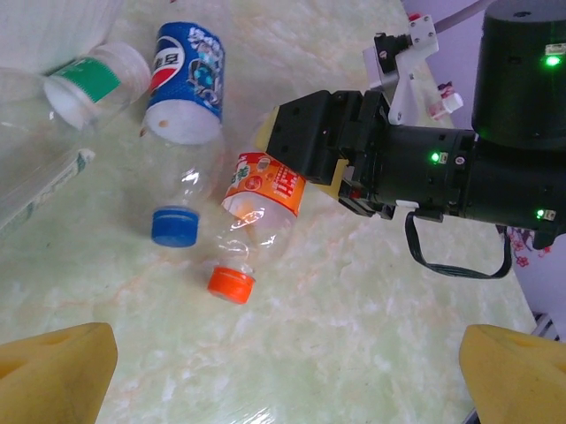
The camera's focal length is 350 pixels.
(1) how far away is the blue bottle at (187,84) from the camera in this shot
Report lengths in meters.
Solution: 0.247 meters
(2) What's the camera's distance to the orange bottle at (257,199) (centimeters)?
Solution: 24.9 centimeters
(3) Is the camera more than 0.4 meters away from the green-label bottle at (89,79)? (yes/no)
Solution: No
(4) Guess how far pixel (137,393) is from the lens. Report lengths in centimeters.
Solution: 21.9 centimeters
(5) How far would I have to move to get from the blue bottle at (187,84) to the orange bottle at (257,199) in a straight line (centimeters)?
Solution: 9.7 centimeters
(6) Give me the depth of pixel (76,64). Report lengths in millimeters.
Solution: 217 millimeters
